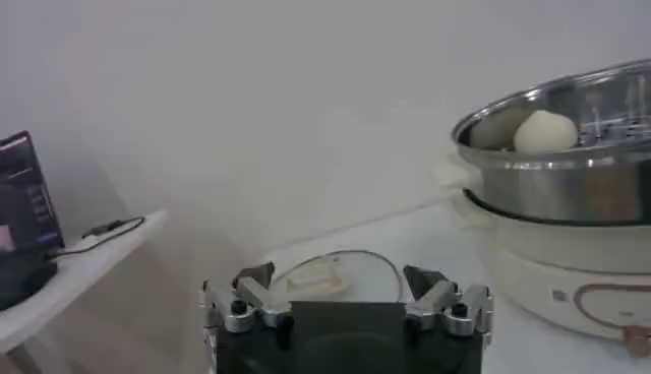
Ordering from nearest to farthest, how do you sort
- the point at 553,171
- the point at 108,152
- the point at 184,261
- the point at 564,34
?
the point at 553,171
the point at 564,34
the point at 108,152
the point at 184,261

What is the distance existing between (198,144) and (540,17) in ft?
2.401

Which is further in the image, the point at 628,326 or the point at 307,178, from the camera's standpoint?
the point at 307,178

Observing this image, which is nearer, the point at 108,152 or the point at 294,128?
the point at 294,128

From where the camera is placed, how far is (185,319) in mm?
962

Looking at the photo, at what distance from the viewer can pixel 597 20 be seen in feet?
1.944

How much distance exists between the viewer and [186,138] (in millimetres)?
769

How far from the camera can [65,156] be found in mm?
816

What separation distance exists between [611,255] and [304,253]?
56.9cm

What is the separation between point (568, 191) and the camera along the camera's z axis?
284mm

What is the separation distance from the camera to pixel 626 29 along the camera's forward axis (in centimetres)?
59.1

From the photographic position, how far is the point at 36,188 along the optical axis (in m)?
0.692

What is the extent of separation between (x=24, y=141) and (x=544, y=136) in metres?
0.941

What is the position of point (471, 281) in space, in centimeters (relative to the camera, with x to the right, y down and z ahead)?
(22.2, 14.0, 50.0)

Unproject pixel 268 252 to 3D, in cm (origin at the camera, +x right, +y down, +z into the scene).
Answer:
(-14.0, 16.5, 85.1)

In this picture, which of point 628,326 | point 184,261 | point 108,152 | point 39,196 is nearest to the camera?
point 628,326

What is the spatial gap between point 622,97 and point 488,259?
0.907ft

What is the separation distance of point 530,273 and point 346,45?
0.512m

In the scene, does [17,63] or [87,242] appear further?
[17,63]

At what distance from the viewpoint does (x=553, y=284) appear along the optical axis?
1.155 feet

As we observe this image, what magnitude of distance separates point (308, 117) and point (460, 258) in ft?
1.344

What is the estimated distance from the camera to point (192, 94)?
732 millimetres

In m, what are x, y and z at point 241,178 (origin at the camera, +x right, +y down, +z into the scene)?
(-0.192, -0.021, 0.791)
